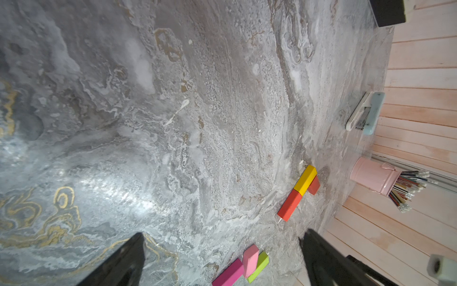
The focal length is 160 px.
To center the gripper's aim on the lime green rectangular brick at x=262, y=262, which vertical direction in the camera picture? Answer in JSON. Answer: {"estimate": "down"}
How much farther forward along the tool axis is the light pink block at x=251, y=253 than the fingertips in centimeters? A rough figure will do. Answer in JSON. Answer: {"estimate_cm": 12}
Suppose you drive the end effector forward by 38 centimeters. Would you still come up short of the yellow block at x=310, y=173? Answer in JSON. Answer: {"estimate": false}
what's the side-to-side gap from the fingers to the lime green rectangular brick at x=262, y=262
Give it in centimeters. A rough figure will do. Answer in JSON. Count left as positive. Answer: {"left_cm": -8}
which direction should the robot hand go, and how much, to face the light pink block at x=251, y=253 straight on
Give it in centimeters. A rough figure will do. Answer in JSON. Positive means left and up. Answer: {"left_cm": -5, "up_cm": -21}
